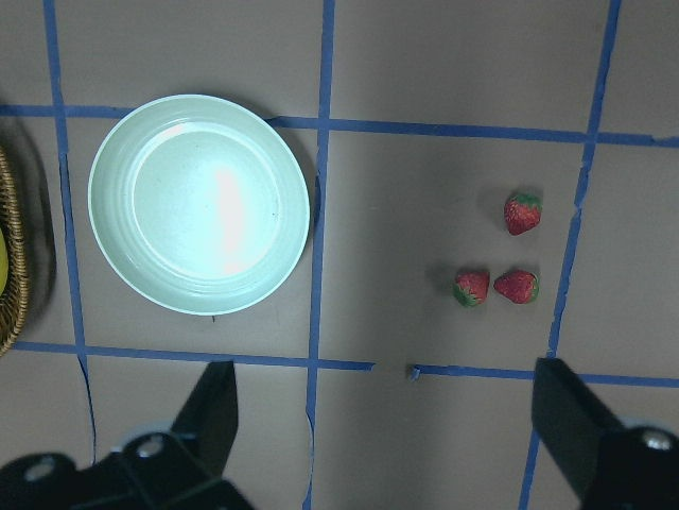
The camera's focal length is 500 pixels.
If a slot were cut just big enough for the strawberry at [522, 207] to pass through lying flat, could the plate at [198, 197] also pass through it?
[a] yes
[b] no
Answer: b
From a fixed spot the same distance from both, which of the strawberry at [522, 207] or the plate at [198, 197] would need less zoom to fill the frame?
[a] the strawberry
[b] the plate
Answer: b
